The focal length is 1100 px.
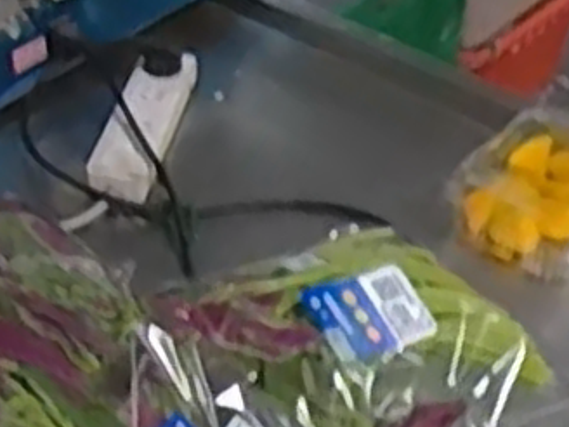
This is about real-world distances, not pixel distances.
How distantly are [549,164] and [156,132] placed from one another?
0.351 meters

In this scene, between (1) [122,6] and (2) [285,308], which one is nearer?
(2) [285,308]

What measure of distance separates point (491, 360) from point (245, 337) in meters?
0.185

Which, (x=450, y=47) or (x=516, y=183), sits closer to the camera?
(x=516, y=183)

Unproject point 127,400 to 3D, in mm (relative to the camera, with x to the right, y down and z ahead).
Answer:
(-91, 109, 637)

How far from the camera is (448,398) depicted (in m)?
0.778

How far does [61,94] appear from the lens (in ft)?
3.432

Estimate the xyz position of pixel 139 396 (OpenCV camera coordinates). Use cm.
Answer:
(-8.5, 10.8, 64.5)

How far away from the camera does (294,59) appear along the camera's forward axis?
1.279 meters

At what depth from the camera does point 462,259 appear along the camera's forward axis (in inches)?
37.50

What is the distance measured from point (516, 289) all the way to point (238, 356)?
0.307 m

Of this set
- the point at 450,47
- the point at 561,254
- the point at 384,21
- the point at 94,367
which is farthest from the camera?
the point at 450,47

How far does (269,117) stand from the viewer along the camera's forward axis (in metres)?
1.166

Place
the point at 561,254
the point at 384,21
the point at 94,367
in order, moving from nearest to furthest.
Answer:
the point at 94,367 → the point at 561,254 → the point at 384,21

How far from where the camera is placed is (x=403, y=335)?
2.624 ft

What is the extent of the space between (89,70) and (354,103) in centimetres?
37.4

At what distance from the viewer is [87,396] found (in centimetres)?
62.0

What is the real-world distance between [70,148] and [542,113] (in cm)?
43.9

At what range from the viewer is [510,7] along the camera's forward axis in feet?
7.102

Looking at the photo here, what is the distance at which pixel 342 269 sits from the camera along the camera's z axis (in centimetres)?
81.5

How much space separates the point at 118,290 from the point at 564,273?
15.60 inches

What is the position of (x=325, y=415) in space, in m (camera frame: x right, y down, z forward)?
(0.026, 0.131, 0.719)

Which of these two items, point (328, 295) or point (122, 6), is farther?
point (122, 6)
